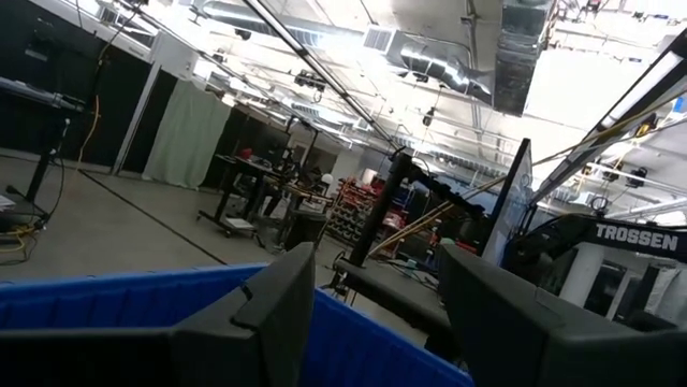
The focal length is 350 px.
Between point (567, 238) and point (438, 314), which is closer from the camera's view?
point (567, 238)

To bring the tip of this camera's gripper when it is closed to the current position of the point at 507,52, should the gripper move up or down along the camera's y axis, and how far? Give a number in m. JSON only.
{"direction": "up", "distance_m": 1.093}

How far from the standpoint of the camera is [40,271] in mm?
1974

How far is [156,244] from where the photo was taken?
2.895 metres

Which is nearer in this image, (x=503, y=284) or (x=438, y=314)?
(x=503, y=284)

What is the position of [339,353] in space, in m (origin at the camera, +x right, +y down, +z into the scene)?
(-0.011, 0.247, 0.548)

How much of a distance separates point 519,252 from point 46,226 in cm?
310.4

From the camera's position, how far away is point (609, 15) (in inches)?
88.32

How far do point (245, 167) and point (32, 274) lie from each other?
2274mm

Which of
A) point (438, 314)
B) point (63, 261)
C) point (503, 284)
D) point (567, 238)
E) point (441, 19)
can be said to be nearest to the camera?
point (503, 284)

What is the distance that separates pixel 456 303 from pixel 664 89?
2.281 metres

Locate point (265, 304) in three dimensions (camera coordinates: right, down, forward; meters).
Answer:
(-0.015, 0.021, 0.066)

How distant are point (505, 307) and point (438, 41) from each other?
3.664 metres

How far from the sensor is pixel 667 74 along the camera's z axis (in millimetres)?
1603

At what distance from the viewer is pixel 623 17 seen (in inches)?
87.19

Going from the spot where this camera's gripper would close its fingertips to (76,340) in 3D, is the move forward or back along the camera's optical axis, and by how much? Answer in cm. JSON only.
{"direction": "back", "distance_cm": 7.5}

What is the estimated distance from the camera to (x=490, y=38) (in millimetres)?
3014

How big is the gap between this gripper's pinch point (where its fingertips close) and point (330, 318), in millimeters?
491

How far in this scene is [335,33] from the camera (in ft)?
11.680

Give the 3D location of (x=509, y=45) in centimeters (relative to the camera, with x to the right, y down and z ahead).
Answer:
(117.8, -109.1, 249.4)

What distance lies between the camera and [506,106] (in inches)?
129.21

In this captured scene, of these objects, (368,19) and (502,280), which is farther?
(368,19)

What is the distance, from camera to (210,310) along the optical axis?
0.211ft

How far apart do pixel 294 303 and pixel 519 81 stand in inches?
127.44

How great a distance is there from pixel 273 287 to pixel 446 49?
11.925 feet

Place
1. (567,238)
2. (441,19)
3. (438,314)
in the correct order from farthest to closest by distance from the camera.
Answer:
1. (441,19)
2. (438,314)
3. (567,238)

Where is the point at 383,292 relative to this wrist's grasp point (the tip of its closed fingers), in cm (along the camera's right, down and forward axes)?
(9.6, 25.6, 88.4)
